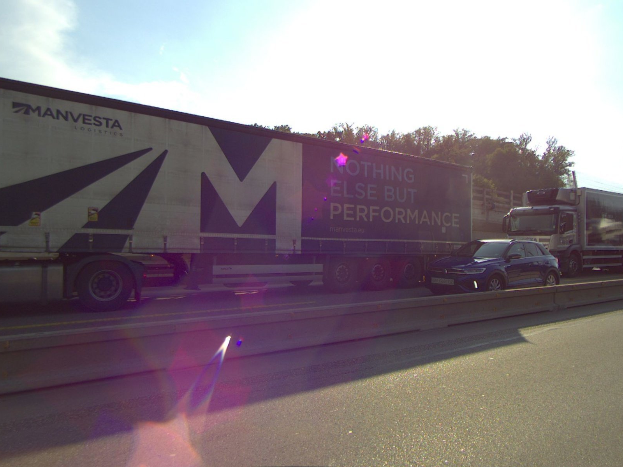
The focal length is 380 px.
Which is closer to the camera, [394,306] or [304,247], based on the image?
[394,306]

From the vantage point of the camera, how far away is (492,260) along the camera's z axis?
31.2 ft

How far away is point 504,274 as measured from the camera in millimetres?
9784

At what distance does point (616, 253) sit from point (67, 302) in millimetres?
23524

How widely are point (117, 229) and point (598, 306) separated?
411 inches

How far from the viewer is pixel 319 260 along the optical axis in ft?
34.2

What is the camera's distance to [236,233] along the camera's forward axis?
882 cm

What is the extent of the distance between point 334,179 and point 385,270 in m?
3.12

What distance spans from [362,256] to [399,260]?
1350 mm

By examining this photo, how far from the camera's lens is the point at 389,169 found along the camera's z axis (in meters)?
11.6

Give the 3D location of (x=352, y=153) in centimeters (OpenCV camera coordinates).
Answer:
(114, -213, 1073)

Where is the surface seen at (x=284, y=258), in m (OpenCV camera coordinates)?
(-0.72, 0.64, 10.13)

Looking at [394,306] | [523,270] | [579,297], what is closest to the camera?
[394,306]

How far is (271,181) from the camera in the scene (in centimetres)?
930

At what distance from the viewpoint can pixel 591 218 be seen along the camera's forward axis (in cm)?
1791

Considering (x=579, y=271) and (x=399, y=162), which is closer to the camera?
(x=399, y=162)

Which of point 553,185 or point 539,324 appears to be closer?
point 539,324

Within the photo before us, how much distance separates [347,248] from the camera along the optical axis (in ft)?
34.7

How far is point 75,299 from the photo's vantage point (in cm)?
839

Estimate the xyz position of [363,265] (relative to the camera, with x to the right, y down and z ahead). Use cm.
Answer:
(147, 87, 1110)

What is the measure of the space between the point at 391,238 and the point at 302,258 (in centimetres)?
290

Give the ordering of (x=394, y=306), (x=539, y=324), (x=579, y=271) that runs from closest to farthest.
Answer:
1. (x=394, y=306)
2. (x=539, y=324)
3. (x=579, y=271)

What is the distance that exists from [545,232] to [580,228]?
2.05m
